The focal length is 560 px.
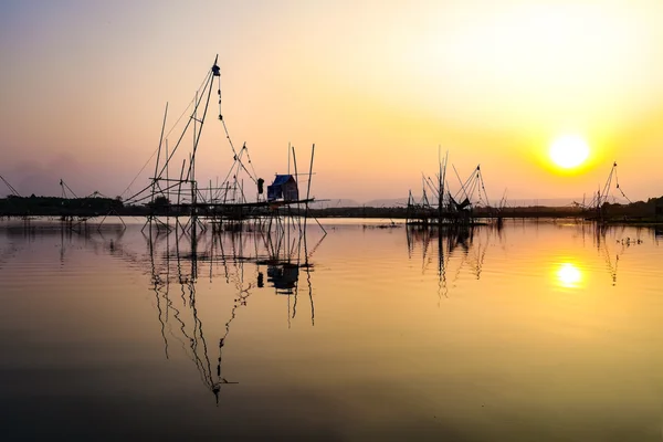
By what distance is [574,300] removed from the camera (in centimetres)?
1220

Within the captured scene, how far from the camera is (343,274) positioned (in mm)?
17188

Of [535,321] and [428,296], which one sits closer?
[535,321]

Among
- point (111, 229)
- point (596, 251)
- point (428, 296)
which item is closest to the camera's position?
point (428, 296)

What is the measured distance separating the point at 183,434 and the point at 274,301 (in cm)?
701

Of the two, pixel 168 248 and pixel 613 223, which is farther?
pixel 613 223

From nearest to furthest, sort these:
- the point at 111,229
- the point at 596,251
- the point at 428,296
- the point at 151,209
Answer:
the point at 428,296
the point at 596,251
the point at 151,209
the point at 111,229

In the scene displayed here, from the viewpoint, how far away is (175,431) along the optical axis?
495 centimetres

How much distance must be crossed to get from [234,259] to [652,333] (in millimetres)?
16180

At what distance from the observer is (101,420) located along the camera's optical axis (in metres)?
5.20

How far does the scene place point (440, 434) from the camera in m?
4.93

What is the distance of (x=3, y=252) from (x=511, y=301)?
869 inches

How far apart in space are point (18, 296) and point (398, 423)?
1047cm

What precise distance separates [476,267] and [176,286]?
1009cm

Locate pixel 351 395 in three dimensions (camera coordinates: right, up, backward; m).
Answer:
(0.22, -1.84, -5.91)

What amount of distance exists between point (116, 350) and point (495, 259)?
17.6m

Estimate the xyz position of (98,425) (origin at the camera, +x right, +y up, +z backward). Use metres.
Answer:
(-2.11, -1.86, -5.06)

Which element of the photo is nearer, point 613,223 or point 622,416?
point 622,416

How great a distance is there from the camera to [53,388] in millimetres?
6113

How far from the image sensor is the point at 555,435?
4906mm

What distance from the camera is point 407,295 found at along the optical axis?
12.8 metres

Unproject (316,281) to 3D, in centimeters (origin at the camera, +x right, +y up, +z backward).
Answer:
(-41, -166, -1542)

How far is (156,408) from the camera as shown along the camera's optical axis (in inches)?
217
